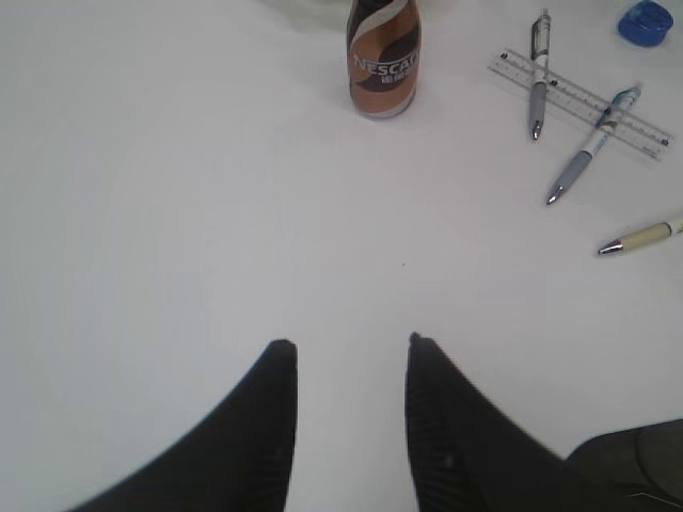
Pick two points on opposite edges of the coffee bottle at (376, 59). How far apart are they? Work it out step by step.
Real size ~ 5.6 cm
Edge pixels: (347, 59), (418, 59)
Apparent size = 418 - 347 = 71 px
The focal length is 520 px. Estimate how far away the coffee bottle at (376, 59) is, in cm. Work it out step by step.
Depth = focal length * real size / apparent size = 520 * 5.6 / 71 = 41.0 cm
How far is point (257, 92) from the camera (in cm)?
48.1
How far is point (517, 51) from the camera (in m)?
0.483
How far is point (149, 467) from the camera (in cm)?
7.1
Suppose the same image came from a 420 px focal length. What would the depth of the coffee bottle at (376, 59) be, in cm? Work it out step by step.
Depth = focal length * real size / apparent size = 420 * 5.6 / 71 = 33.1 cm
